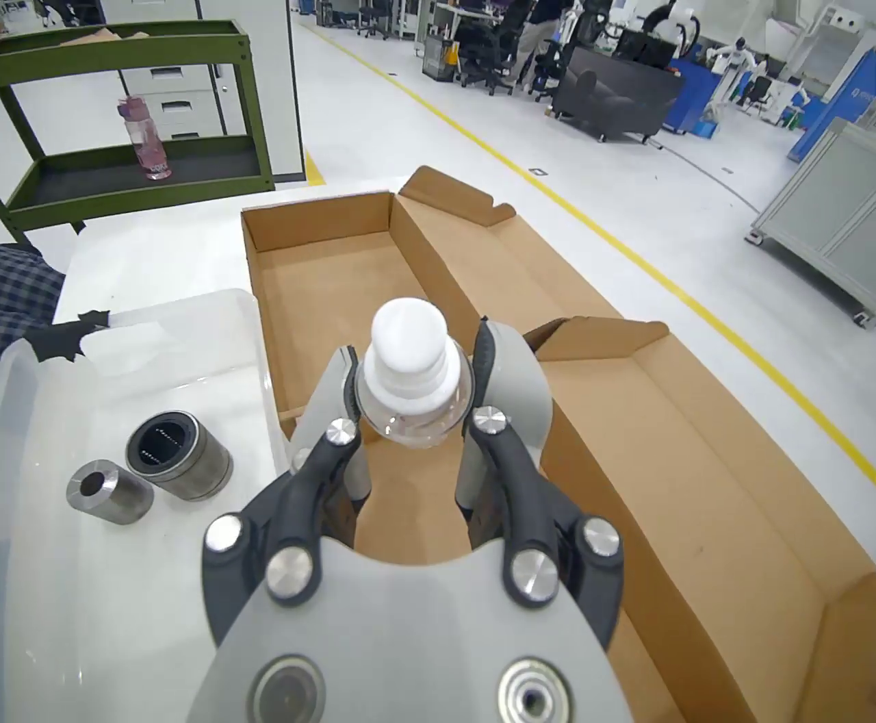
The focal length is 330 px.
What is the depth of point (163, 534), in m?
0.255
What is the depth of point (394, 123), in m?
2.644
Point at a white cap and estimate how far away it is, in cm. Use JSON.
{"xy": [412, 360], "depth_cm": 8.3}
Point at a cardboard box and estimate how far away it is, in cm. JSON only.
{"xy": [749, 593], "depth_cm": 23.1}
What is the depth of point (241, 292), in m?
0.289
